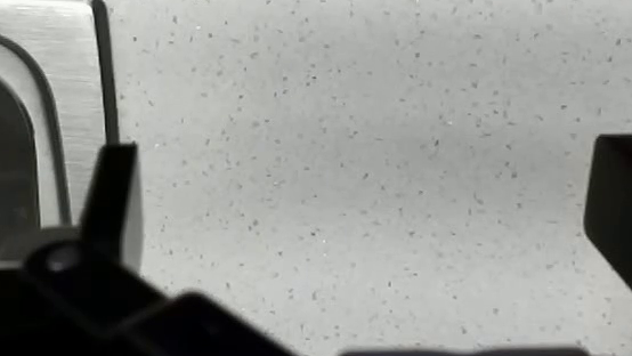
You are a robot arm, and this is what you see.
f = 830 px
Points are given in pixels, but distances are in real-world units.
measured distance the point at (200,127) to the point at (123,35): 6cm
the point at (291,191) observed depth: 45cm
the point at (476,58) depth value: 42cm
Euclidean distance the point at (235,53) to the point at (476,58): 12cm
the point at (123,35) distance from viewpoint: 42cm
